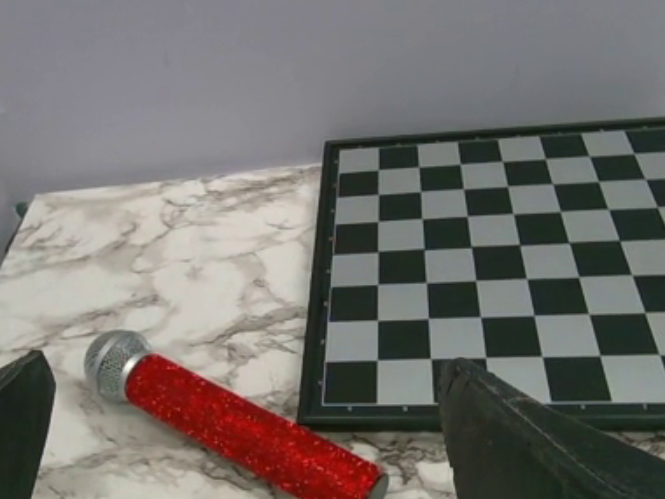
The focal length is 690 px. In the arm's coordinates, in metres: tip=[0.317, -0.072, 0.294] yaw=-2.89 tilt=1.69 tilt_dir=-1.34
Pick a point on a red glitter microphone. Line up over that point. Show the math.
Red glitter microphone: at (280, 450)
Going straight down, the gripper lands: below the image
Error right in the image ~ -0.024 m
Error up in the image ~ 0.138 m
Image right, in the arm's axes = (cos(yaw), sin(yaw)) = (cos(-2.89), sin(-2.89)) = (-0.969, -0.249)
Image up, in the arm's axes = (-sin(yaw), cos(yaw)) = (0.249, -0.969)
Move = error right * image right + error up * image up = -0.024 * (-0.969, -0.249) + 0.138 * (0.249, -0.969) = (0.058, -0.128) m
New position = tip + move = (0.317, -0.072) + (0.058, -0.128) = (0.375, -0.200) m
Distance to move = sqrt(0.058**2 + (-0.128)**2) = 0.141 m
Lined up before the move (within 0.02 m)? 0.141 >= 0.02, so no
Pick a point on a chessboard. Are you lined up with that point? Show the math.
Chessboard: at (580, 261)
Going straight down, the gripper lands: below the image
Error right in the image ~ 0.197 m
Error up in the image ~ 0.280 m
Image right, in the arm's axes = (cos(yaw), sin(yaw)) = (cos(-2.89), sin(-2.89)) = (-0.969, -0.249)
Image up, in the arm's axes = (-sin(yaw), cos(yaw)) = (0.249, -0.969)
Move = error right * image right + error up * image up = 0.197 * (-0.969, -0.249) + 0.280 * (0.249, -0.969) = (-0.121, -0.320) m
New position = tip + move = (0.317, -0.072) + (-0.121, -0.320) = (0.196, -0.392) m
Distance to move = sqrt((-0.121)**2 + (-0.320)**2) = 0.342 m
Lined up (within 0.02 m)? 0.342 >= 0.02, so no
